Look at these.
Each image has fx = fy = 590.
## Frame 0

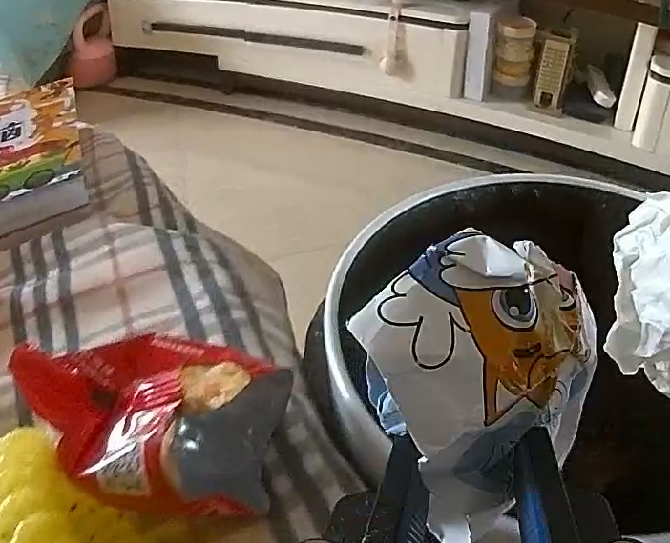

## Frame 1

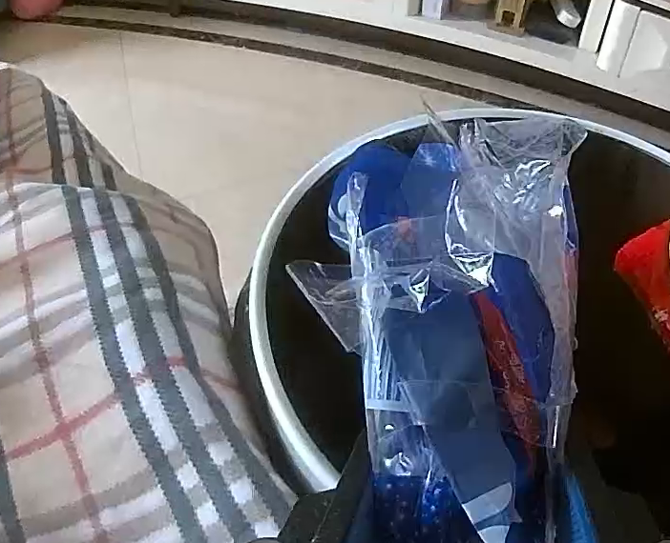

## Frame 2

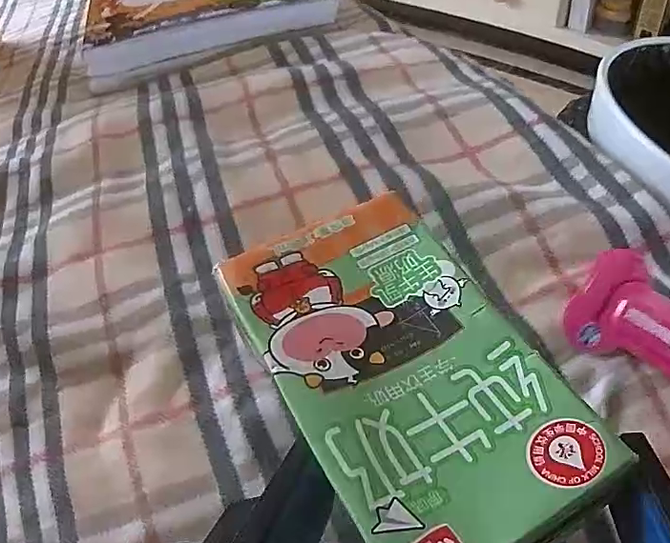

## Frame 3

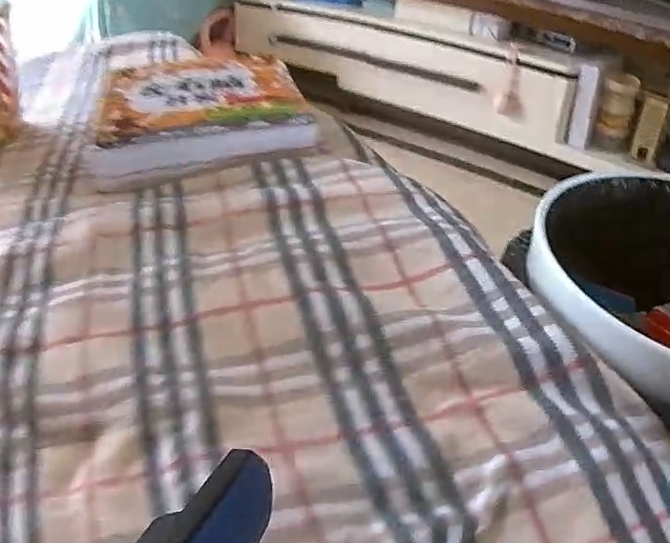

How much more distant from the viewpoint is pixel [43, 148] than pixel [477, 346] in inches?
about 7.2 in

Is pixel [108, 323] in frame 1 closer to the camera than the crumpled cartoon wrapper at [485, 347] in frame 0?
no

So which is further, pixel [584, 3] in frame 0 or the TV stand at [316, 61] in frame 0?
the TV stand at [316, 61] in frame 0

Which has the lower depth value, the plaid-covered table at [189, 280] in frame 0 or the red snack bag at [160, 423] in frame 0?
the red snack bag

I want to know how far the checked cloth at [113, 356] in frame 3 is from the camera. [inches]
about 9.6 in

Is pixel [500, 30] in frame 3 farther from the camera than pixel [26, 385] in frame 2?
yes

